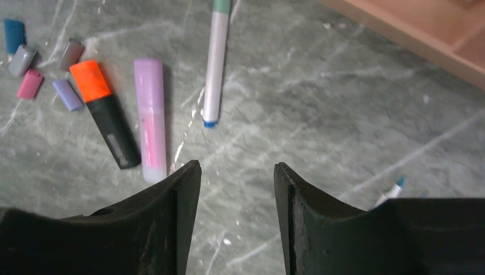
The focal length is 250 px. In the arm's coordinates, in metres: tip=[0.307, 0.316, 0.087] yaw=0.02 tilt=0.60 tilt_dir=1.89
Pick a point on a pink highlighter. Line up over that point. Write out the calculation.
Pink highlighter: at (148, 67)
Going straight down, the gripper lands at: (258, 132)
Gap right in the picture ≈ -0.086 m
Gap up in the picture ≈ 0.057 m
Picture right, in the arm's axes = (cos(yaw), sin(yaw)) = (cos(0.02), sin(0.02)) = (1.000, 0.020)
Picture up, in the arm's axes = (-sin(yaw), cos(yaw)) = (-0.020, 1.000)
Move = gap right × picture right + gap up × picture up = -0.086 × (1.000, 0.020) + 0.057 × (-0.020, 1.000) = (-0.087, 0.055) m
New position = tip + move = (0.307, 0.316) + (-0.087, 0.055) = (0.220, 0.371) m
Length of the move = √((-0.087)² + 0.055²) = 0.103 m
Lined up before the move (within 0.02 m)? 0.103 ≥ 0.02, so no
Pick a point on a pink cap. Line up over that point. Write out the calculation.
Pink cap: at (32, 78)
Going straight down, the gripper lands at: (258, 132)
Gap right in the picture ≈ -0.217 m
Gap up in the picture ≈ 0.046 m
Picture right, in the arm's axes = (cos(yaw), sin(yaw)) = (cos(0.02), sin(0.02)) = (1.000, 0.020)
Picture up, in the arm's axes = (-sin(yaw), cos(yaw)) = (-0.020, 1.000)
Move = gap right × picture right + gap up × picture up = -0.217 × (1.000, 0.020) + 0.046 × (-0.020, 1.000) = (-0.218, 0.042) m
New position = tip + move = (0.307, 0.316) + (-0.218, 0.042) = (0.089, 0.358) m
Length of the move = √((-0.218)² + 0.042²) = 0.222 m
Lined up before the move (within 0.02 m)? 0.222 ≥ 0.02, so no
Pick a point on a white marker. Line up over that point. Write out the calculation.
White marker: at (219, 24)
Going straight down, the gripper lands at: (258, 132)
Gap right in the picture ≈ -0.028 m
Gap up in the picture ≈ 0.088 m
Picture right, in the arm's axes = (cos(yaw), sin(yaw)) = (cos(0.02), sin(0.02)) = (1.000, 0.020)
Picture up, in the arm's axes = (-sin(yaw), cos(yaw)) = (-0.020, 1.000)
Move = gap right × picture right + gap up × picture up = -0.028 × (1.000, 0.020) + 0.088 × (-0.020, 1.000) = (-0.030, 0.087) m
New position = tip + move = (0.307, 0.316) + (-0.030, 0.087) = (0.277, 0.403) m
Length of the move = √((-0.030)² + 0.087²) = 0.092 m
Lined up before the move (within 0.02 m)? 0.092 ≥ 0.02, so no
